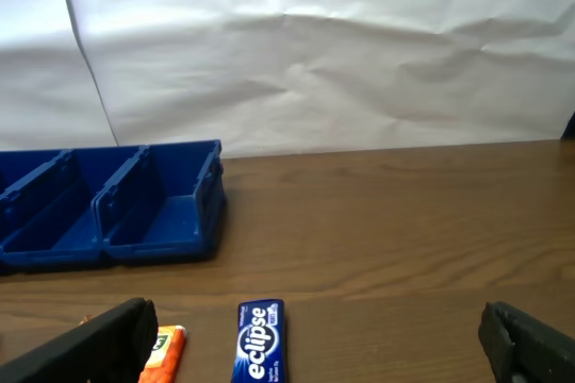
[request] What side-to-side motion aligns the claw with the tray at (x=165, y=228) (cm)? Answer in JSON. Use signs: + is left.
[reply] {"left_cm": 19.8}
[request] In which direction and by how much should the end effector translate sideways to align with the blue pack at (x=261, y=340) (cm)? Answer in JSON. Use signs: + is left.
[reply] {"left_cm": 4.7}
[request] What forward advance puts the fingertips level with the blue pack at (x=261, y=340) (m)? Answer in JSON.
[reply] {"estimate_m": 0.103}
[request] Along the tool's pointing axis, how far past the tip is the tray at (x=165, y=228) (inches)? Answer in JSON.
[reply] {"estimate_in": 11.1}
